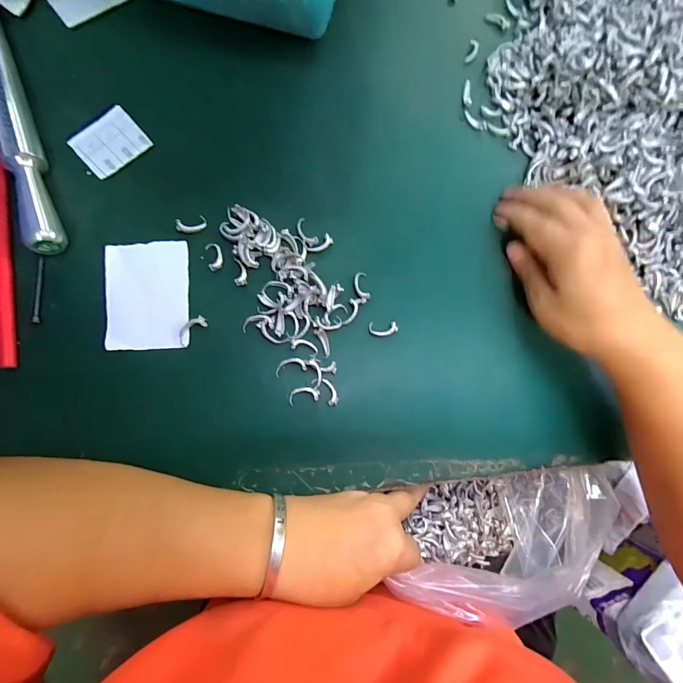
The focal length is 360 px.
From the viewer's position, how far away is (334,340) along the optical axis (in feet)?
0.87

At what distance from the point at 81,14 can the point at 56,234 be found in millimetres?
178

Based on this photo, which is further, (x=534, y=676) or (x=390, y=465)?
(x=390, y=465)

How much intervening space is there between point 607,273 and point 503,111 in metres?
0.17

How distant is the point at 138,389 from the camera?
245mm

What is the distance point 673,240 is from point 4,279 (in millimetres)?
487

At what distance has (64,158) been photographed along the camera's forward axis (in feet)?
0.87

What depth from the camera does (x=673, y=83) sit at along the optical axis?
0.880ft

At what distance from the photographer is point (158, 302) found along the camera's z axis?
25.8 cm

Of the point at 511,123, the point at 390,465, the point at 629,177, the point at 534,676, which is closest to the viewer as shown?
the point at 534,676

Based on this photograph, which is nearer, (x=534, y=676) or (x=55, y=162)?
(x=534, y=676)

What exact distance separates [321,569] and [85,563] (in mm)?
117

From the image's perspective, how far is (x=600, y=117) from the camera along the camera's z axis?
0.29 metres

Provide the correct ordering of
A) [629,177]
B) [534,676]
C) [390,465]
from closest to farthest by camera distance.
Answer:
[534,676] → [390,465] → [629,177]

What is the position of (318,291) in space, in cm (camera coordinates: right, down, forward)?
(-1.6, -3.4, 26.4)

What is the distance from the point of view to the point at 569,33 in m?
0.31

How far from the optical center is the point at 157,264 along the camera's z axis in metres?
0.26

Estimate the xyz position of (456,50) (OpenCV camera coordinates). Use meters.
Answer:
(0.099, -0.247, 0.323)

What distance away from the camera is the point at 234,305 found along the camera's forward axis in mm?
264

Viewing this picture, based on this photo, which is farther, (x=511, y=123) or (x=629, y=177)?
(x=511, y=123)

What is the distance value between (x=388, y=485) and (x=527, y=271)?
189 millimetres

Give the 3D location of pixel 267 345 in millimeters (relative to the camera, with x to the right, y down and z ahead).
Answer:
(-53, 4, 258)

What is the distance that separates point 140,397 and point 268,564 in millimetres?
139
